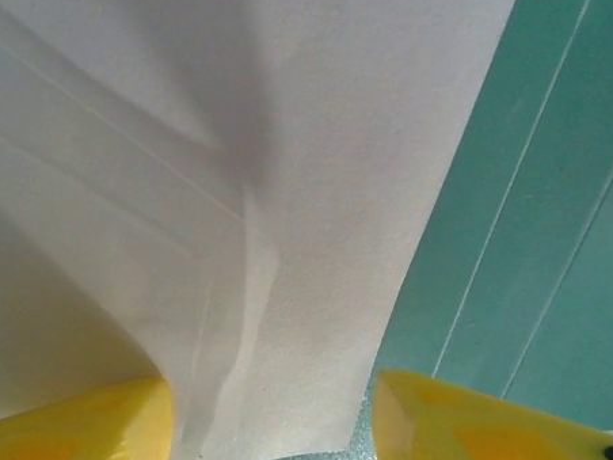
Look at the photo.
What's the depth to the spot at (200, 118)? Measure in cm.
6.6cm

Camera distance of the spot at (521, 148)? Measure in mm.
94mm

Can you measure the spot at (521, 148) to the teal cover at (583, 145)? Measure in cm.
1.5cm

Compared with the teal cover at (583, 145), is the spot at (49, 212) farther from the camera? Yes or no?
no

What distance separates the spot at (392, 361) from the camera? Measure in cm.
11.0cm

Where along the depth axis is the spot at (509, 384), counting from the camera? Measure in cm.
13.2cm

